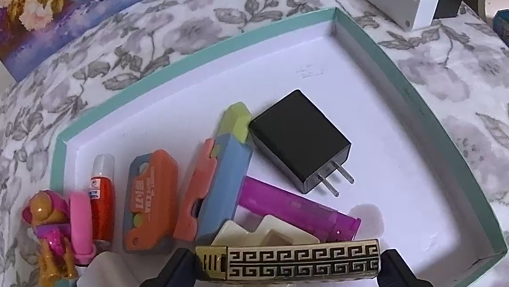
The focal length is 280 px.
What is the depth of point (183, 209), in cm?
15.9
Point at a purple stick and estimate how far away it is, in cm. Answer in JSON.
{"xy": [301, 210], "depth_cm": 15.8}
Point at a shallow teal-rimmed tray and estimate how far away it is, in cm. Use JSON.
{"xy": [389, 133], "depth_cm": 18.3}
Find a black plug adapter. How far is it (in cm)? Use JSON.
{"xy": [301, 140], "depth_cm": 15.9}
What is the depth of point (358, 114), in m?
0.193
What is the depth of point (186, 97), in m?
0.222
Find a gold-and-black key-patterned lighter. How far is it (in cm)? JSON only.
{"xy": [292, 261], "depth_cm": 10.8}
